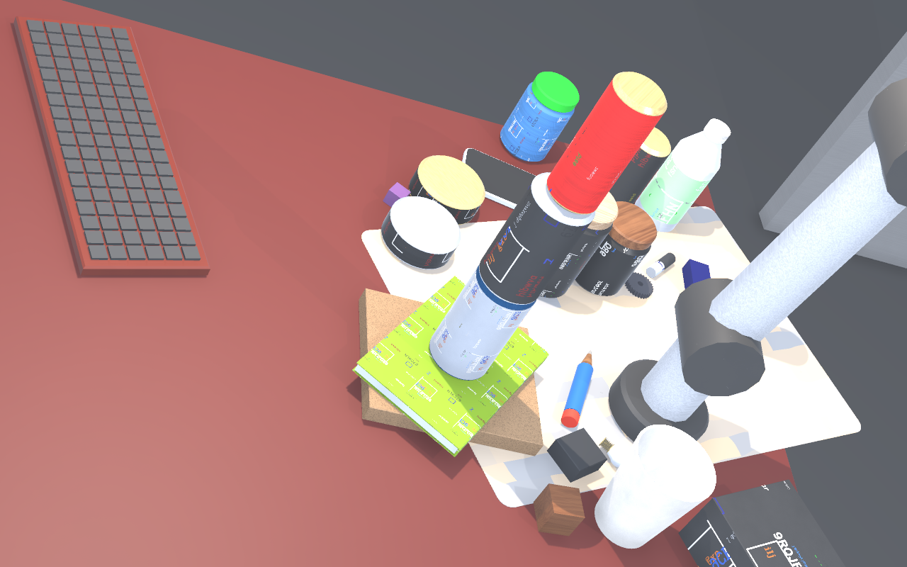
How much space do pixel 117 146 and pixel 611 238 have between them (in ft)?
1.817

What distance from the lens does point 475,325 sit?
1.416 m

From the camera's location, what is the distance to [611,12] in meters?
3.633

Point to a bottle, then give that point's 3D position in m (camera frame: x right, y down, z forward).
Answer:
(684, 176), at (0.282, -0.131, 1.779)

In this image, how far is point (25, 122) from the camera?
1501 mm

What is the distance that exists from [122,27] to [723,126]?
71.8 centimetres

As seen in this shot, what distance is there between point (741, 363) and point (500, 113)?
1.744 metres

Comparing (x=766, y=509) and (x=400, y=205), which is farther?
(x=400, y=205)

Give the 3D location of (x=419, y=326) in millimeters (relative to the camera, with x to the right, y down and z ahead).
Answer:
(-35, 44, 1498)

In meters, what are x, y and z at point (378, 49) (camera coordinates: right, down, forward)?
(-0.160, -0.501, 3.116)

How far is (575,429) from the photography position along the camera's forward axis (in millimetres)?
1545

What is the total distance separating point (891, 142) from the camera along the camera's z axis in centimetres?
129.6

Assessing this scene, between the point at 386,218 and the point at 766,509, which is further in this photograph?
the point at 386,218

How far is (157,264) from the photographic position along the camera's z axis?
1431mm

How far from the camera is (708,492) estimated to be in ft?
4.617

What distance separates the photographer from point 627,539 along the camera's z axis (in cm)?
145.2

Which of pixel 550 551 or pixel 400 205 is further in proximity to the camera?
pixel 400 205

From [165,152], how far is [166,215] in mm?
91

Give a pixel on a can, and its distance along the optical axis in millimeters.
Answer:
(606, 142), 1258 millimeters
